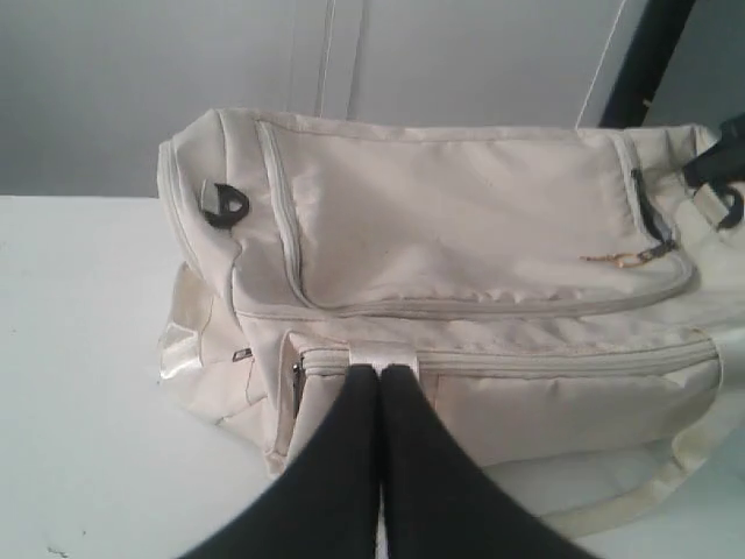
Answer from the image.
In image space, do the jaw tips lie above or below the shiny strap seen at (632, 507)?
Above.

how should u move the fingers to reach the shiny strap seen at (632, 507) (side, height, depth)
188 mm to the right, 247 mm down, 228 mm forward.

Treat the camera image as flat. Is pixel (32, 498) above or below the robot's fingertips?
Below.

